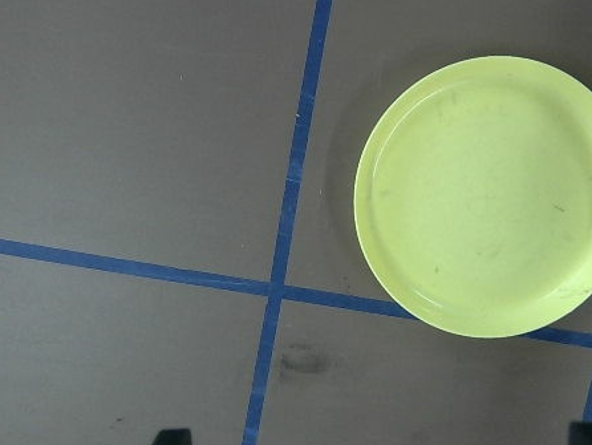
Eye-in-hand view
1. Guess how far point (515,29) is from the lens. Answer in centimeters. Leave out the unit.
39.5
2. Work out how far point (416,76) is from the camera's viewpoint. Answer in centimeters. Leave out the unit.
40.2
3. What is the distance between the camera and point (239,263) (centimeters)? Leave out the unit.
42.4
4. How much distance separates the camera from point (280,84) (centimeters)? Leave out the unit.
40.5
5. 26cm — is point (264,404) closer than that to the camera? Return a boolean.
false
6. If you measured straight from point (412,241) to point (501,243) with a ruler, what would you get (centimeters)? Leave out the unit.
6.2
